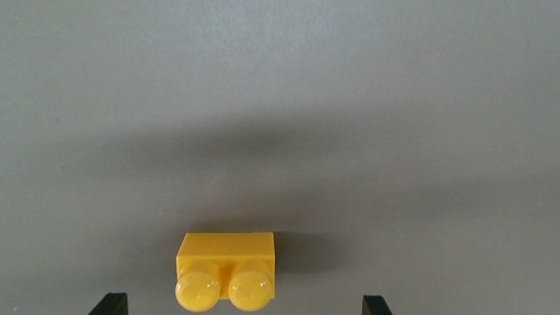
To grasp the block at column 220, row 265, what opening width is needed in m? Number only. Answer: 0.062
